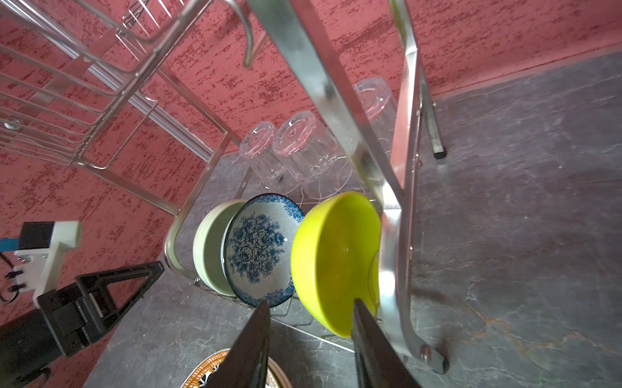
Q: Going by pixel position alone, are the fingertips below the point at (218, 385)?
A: No.
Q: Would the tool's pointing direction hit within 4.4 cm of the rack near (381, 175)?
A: No
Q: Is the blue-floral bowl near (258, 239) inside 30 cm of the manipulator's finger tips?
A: Yes
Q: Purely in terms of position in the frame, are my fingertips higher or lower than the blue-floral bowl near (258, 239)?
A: The fingertips are lower in the frame.
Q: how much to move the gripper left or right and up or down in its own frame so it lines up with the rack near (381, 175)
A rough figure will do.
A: Aligning the claw with the rack near (381, 175) in the gripper's own frame takes 4 cm to the right and 4 cm up.
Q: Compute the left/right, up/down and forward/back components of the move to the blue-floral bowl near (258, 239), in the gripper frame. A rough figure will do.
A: It's 6 cm to the left, 9 cm down and 16 cm forward.
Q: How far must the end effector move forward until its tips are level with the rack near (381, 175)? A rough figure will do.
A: The rack near (381, 175) is 5 cm ahead.
